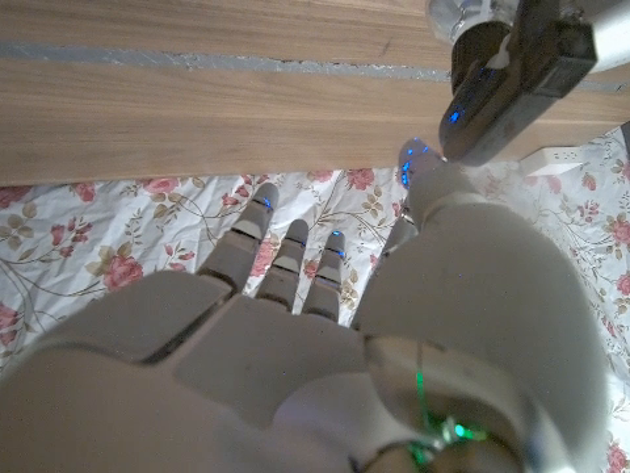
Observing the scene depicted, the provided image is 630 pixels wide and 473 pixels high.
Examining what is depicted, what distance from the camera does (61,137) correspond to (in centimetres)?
41.1

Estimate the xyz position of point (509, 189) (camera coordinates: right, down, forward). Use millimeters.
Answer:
(499, -110, 693)

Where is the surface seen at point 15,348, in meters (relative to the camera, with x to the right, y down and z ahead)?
(-0.416, 0.148, 0.471)

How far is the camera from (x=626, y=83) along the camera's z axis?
0.458 meters

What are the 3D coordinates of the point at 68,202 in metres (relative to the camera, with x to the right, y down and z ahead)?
(-0.381, -0.047, 0.522)

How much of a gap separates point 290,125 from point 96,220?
13.53 inches

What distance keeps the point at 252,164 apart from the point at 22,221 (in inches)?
13.55

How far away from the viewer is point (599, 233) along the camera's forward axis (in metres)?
0.698

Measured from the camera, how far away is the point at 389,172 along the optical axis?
641mm

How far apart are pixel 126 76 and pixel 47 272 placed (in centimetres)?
33.1

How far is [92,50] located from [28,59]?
0.179 feet

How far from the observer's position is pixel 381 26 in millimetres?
305

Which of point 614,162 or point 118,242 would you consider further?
point 614,162

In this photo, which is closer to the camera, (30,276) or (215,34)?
(215,34)

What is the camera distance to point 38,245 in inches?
19.88

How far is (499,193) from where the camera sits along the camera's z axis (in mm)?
678

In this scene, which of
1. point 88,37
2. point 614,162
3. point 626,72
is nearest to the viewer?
point 88,37

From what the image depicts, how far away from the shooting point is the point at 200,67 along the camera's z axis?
0.331 m

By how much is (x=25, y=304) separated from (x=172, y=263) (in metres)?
0.192

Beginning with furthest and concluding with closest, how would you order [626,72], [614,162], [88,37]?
[614,162] → [626,72] → [88,37]

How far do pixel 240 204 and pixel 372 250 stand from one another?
0.262 meters

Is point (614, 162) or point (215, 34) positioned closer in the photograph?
point (215, 34)

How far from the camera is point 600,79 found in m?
0.438
